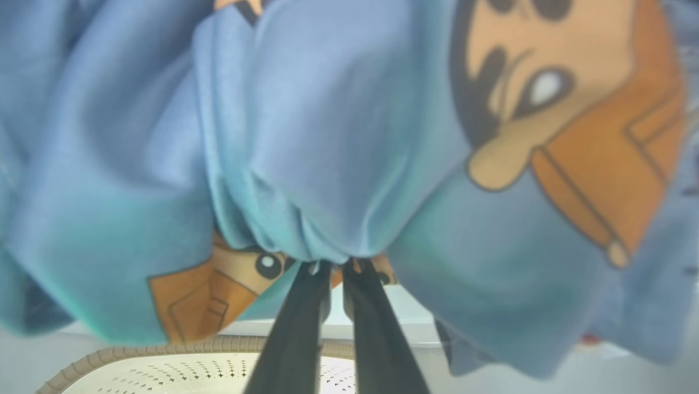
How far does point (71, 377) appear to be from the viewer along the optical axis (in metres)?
0.166

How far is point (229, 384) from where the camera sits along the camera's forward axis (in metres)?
0.286

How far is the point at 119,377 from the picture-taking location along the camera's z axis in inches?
8.01

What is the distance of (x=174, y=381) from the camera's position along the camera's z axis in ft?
0.860

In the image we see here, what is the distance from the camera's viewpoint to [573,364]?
439 mm
